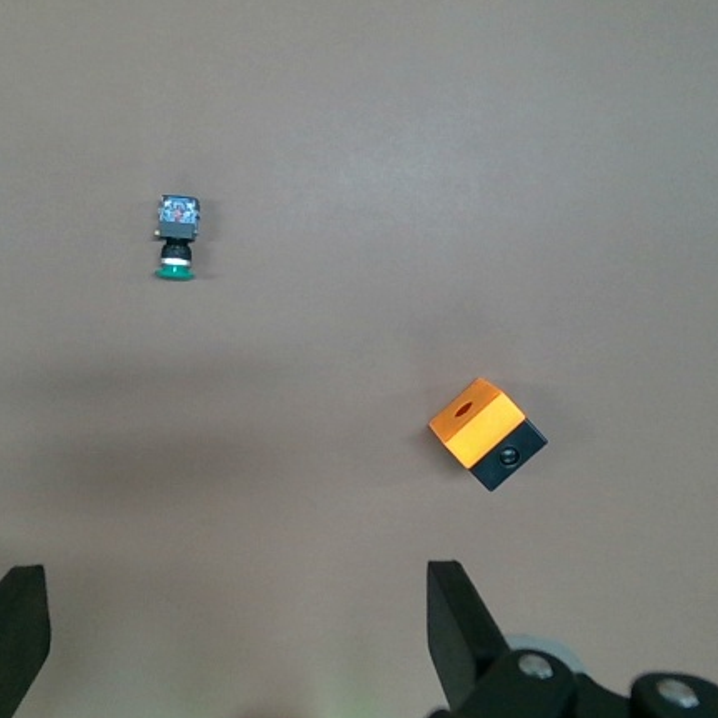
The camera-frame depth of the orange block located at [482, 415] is 585 mm.
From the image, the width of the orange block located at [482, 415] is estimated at 69 mm.
